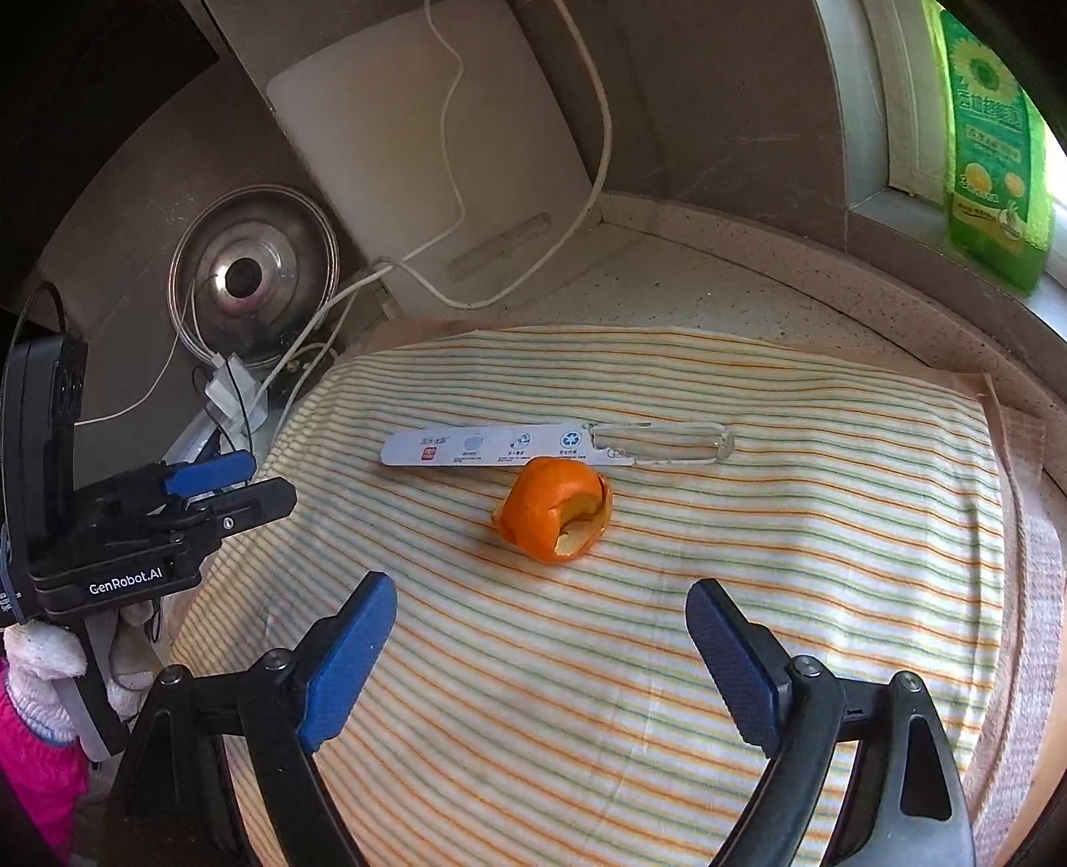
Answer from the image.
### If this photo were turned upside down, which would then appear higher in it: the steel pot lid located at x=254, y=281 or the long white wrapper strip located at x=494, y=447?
the long white wrapper strip

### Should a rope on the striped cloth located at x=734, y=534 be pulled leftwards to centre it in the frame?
yes

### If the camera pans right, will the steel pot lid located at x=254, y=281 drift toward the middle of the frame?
no

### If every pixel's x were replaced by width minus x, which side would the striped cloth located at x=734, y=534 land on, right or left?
left

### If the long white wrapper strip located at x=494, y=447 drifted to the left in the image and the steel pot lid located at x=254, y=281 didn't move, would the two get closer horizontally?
yes

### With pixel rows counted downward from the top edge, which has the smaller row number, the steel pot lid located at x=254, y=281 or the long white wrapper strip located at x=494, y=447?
the steel pot lid

